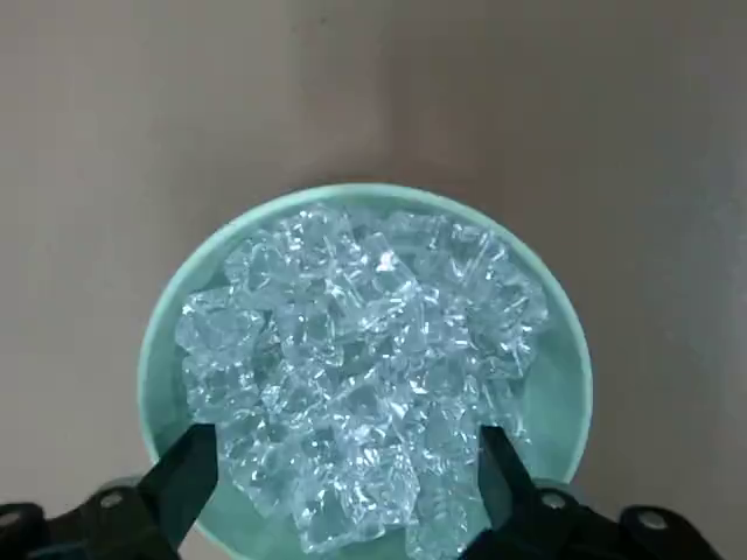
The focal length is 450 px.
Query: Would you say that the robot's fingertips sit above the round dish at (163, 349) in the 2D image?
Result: no
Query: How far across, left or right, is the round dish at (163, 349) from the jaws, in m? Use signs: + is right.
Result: -0.055
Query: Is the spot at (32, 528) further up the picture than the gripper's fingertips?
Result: no
